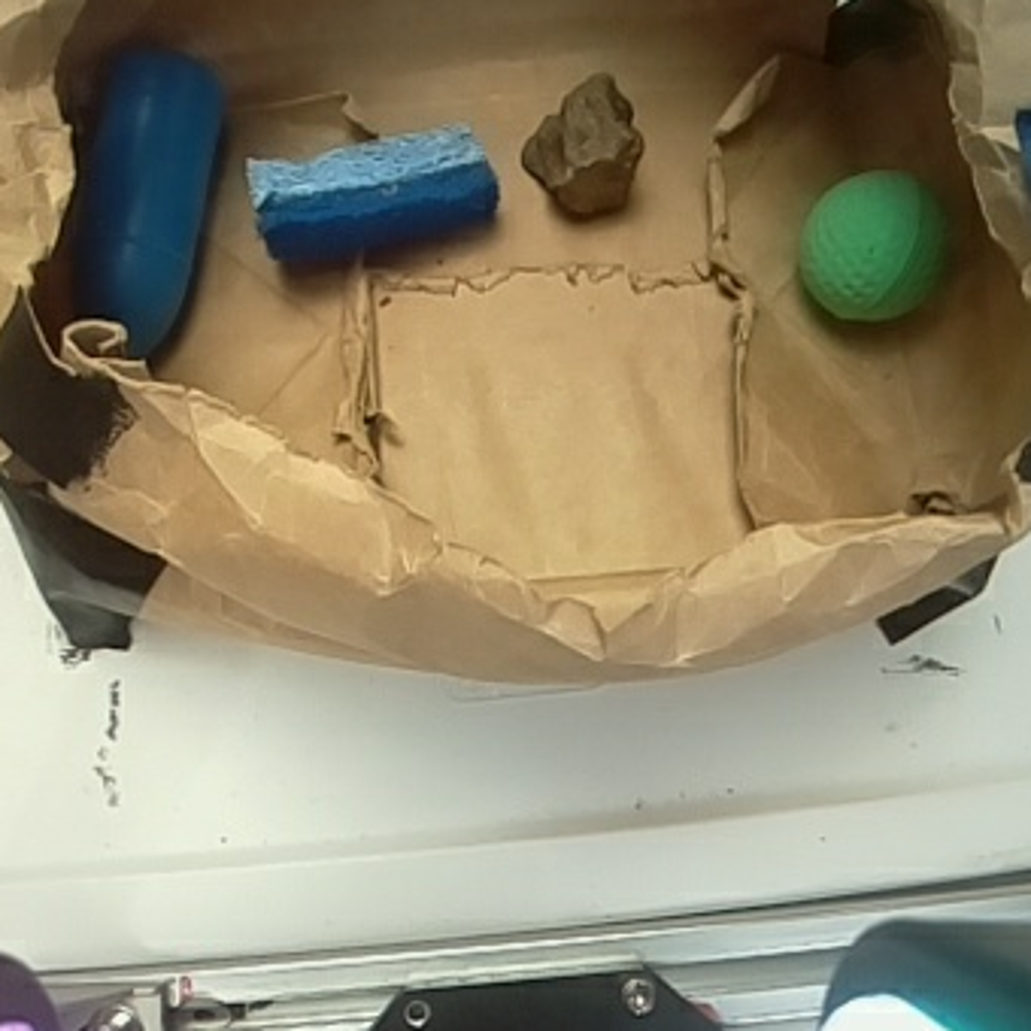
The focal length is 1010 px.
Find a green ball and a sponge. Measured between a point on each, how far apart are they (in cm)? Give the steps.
Green ball: at (874, 231), depth ≈ 25.7 cm
Sponge: at (350, 201), depth ≈ 26.2 cm
Difference in the image plane ≈ 13.9 cm
Depth difference = 26.2 − 25.7 = 0.5 cm
Straight-line distance = √(difference in the image plane² + depth difference²) = √(13.9² + 0.5²) = 13.9 cm
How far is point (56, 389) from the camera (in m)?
0.176
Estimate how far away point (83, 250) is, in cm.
26.9
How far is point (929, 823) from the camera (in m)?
0.276
